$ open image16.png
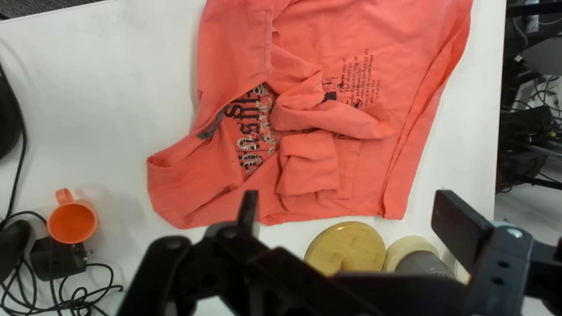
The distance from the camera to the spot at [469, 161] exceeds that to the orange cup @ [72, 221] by 0.145m.
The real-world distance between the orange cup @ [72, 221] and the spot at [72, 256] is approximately 0.050m.
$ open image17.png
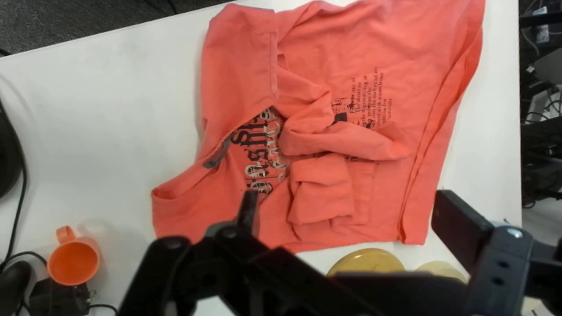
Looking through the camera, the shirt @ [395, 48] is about 0.469m away.
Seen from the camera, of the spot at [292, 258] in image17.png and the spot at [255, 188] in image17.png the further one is the spot at [255, 188] in image17.png.
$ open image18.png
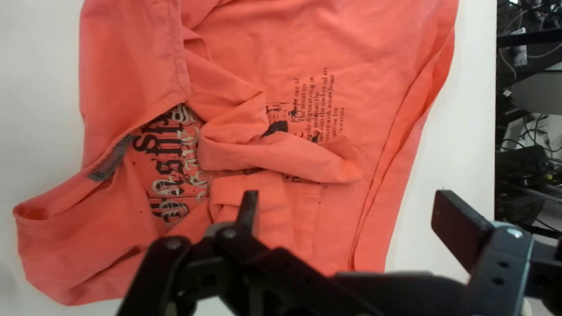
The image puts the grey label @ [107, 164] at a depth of 0.325m.
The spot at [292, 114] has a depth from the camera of 0.387m.
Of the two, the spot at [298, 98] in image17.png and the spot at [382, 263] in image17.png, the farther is the spot at [382, 263] in image17.png.
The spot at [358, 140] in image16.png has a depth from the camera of 0.538m.
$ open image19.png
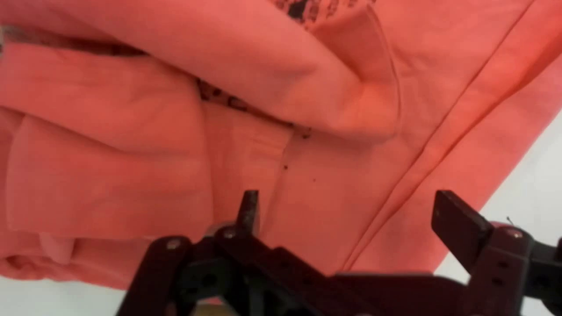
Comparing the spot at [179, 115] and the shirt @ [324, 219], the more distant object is the shirt @ [324, 219].
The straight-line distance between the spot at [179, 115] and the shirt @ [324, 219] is 0.108m.
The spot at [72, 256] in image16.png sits 0.468m from the camera.
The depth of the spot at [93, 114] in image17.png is 0.422m.
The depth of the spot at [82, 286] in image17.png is 0.461m.
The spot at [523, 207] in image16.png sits 1.168m from the camera.
